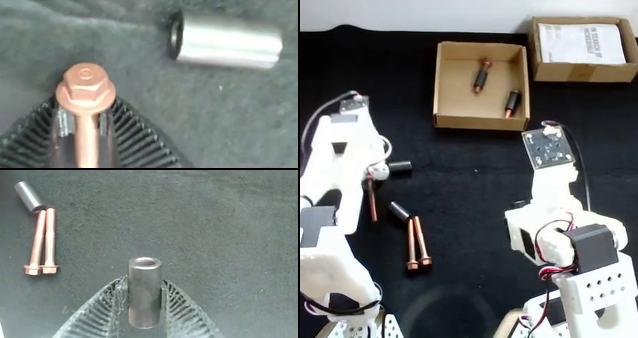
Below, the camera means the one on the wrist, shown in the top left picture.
Question: How wide must the gripper open to fit around the grey sleeve at pixel [226, 40] (inches)? Return JSON.
Answer: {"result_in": 0.7}

Question: Looking at this picture, how long is the grey sleeve at pixel [226, 40] (inches)? Return JSON.
Answer: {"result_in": 1.5}

